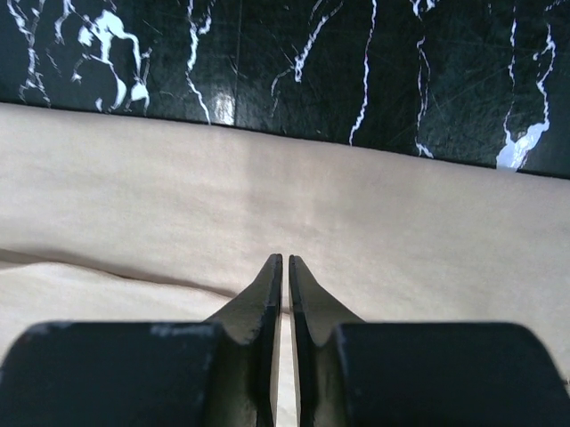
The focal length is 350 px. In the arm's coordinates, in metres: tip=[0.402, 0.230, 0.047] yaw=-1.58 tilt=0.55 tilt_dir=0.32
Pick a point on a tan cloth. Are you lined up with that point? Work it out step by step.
Tan cloth: at (183, 206)
Spot straight below the gripper: (297, 233)
Gap right in the image ≈ -0.061 m
Gap up in the image ≈ 0.011 m
Image right, in the arm's axes = (cos(yaw), sin(yaw)) = (cos(-1.58), sin(-1.58)) = (-0.009, -1.000)
Image up, in the arm's axes = (-sin(yaw), cos(yaw)) = (1.000, -0.009)
Move = gap right × image right + gap up × image up = -0.061 × (-0.009, -1.000) + 0.011 × (1.000, -0.009) = (0.012, 0.061) m
Goal = tip + move = (0.402, 0.230) + (0.012, 0.061) = (0.414, 0.291) m
Length of the move = √(0.012² + 0.061²) = 0.062 m
Lined up (within 0.02 m)? 0.062 ≥ 0.02, so no
